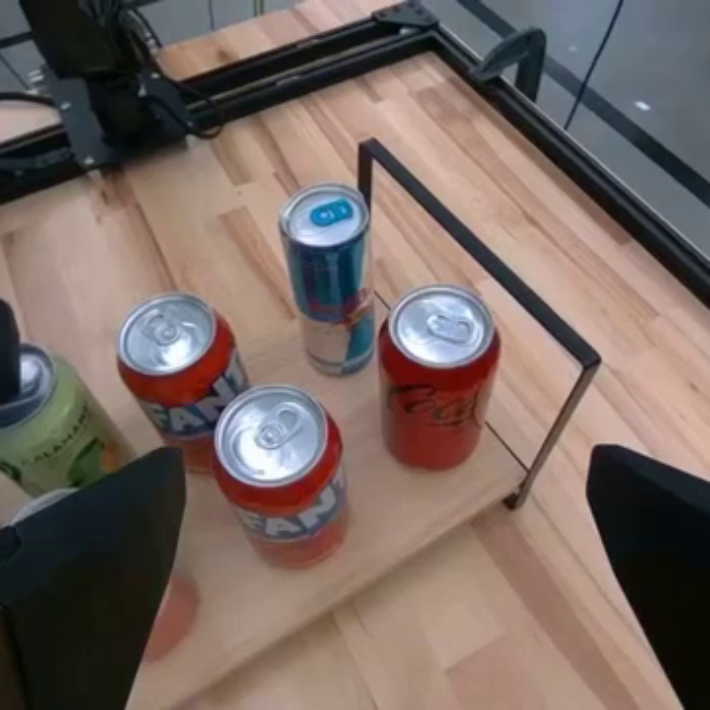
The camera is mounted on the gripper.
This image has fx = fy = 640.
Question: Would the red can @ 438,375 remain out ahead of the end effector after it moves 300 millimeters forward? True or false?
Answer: false

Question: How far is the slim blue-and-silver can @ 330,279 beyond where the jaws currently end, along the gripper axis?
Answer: 10.9 inches

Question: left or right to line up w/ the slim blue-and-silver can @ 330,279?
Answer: left

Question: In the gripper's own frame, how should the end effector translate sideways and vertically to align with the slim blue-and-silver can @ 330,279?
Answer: left: 0.6 inches, down: 1.3 inches

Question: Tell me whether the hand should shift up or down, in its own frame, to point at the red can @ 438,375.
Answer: down

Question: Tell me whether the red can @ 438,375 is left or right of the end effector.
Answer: right

